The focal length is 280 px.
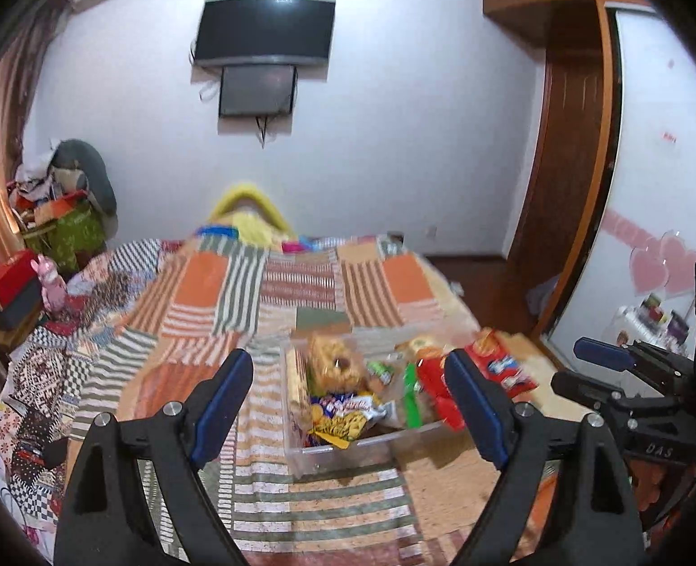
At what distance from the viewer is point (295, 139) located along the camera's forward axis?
1374 mm

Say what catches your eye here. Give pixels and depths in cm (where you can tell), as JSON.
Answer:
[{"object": "wooden door", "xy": [568, 165], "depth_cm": 139.3}, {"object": "yellow pastry pack", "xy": [334, 363], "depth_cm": 29.9}, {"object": "clear plastic bin", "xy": [347, 454]}, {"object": "red snack bag", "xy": [498, 367], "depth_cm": 25.5}, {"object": "striped patchwork bedspread", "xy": [205, 301], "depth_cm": 58.8}, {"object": "TV", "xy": [263, 26]}]

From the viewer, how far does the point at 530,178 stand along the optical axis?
5.934 feet

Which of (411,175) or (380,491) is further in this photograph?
(411,175)

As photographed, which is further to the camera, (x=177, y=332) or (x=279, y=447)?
(x=177, y=332)

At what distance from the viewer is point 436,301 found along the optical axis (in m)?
0.65

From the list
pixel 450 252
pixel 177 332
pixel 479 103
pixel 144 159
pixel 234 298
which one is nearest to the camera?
pixel 177 332

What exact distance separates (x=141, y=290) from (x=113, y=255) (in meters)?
0.26

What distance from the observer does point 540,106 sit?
4.919 feet

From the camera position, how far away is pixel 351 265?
76.9 centimetres

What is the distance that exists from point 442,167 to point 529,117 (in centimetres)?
103.2

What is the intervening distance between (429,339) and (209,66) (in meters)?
1.58

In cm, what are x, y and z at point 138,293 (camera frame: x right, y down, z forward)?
(-73.0, 4.0, 76.3)

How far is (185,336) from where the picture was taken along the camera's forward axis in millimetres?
503

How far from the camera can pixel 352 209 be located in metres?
1.70

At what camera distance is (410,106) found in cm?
141.3

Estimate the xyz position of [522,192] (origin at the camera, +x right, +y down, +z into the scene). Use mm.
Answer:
(1477, -761, 1918)

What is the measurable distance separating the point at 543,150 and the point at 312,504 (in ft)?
8.11
